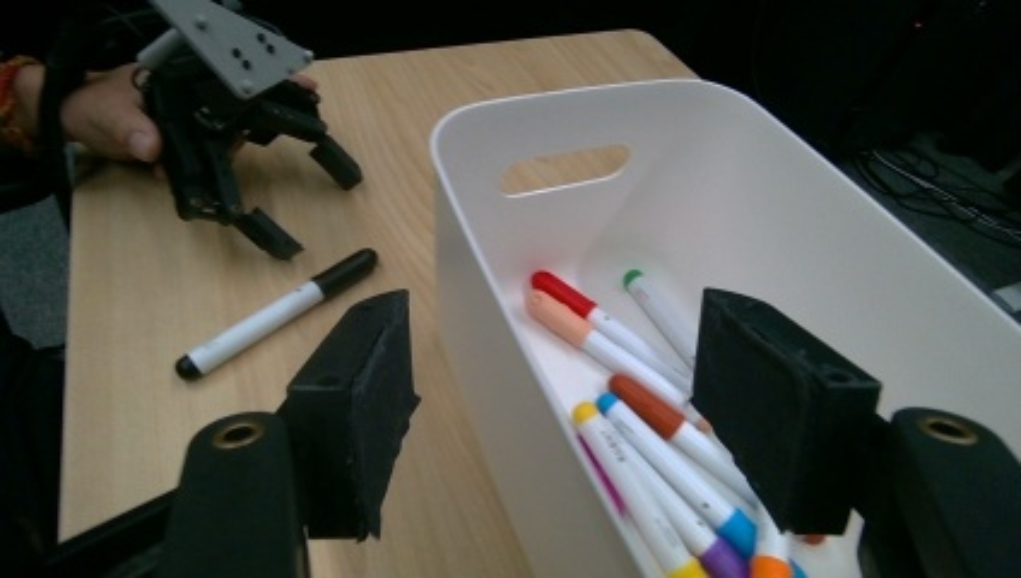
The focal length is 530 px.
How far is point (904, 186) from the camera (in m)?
1.646
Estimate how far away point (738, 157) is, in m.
0.287
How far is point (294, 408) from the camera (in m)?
0.067
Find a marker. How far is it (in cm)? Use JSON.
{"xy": [345, 273], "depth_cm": 33.9}
